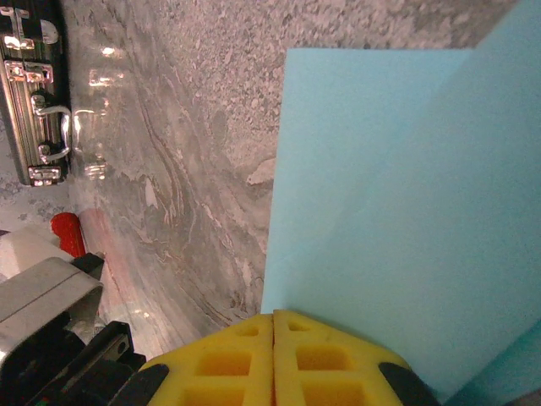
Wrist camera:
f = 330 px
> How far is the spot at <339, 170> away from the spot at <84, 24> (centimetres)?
30.2 centimetres
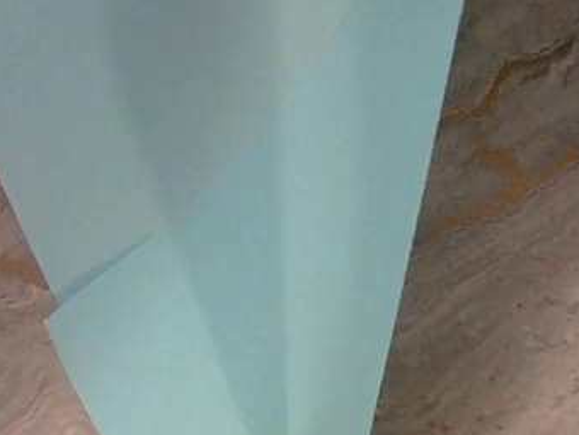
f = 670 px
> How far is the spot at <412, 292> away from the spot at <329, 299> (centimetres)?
1.4 centimetres
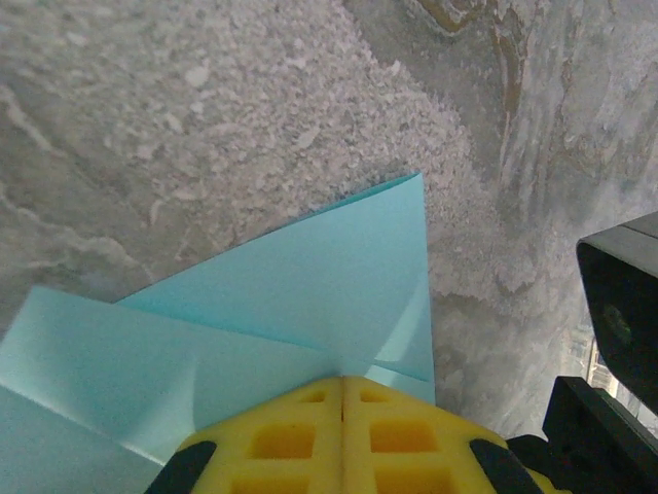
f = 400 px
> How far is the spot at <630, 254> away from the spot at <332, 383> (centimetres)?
6.9 centimetres
